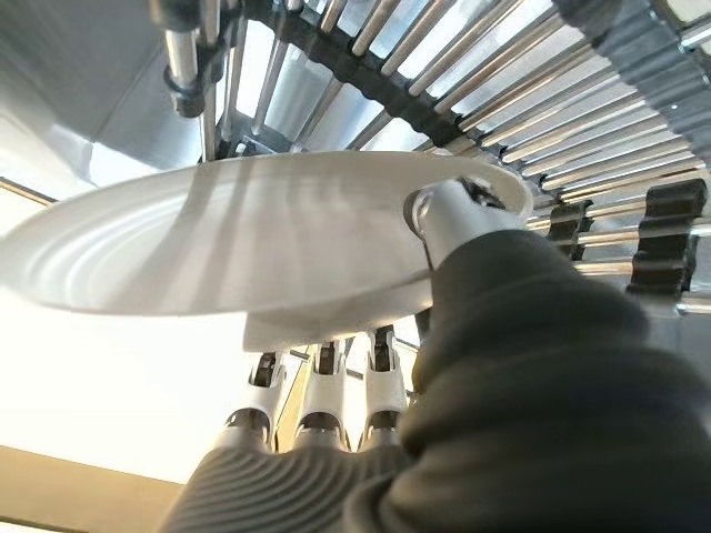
So how far away from us is point 93,400 in this picture?
Answer: About 13.7 inches.
Is point 86,388 less than 10 inches from the camera? Write 1 for yes and 0 for no.
Answer: 0
Between point 168,415 and point 637,429, which is nearer the lens?
Answer: Point 637,429 is the nearer one.
How far away does point 89,370 sit from the point where this was shot?
Answer: 13.6 inches, roughly.
camera to point 199,405 distance pls
Answer: The camera is 15.1 inches from point 199,405.
How far does the camera sit from point 99,354?
Answer: Maybe 13.7 inches.
What's the straight distance from point 93,400 over to point 199,405?
Answer: Roughly 4.0 inches in a straight line.
